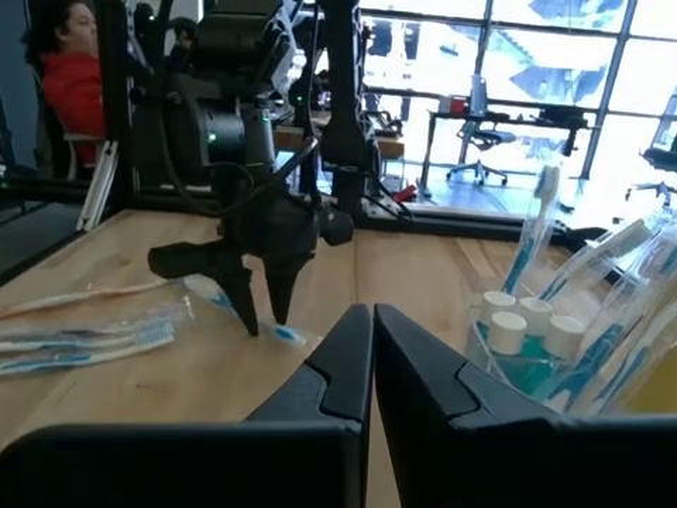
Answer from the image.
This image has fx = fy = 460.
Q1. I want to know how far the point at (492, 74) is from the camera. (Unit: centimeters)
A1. 429.1 centimeters

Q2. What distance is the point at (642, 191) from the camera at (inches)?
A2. 160.7 inches

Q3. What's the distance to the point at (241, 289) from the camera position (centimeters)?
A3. 40.5 centimeters

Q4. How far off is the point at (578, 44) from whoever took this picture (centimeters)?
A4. 412.3 centimeters

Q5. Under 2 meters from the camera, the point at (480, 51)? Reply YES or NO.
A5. NO

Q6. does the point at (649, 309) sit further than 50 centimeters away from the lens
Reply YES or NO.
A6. NO

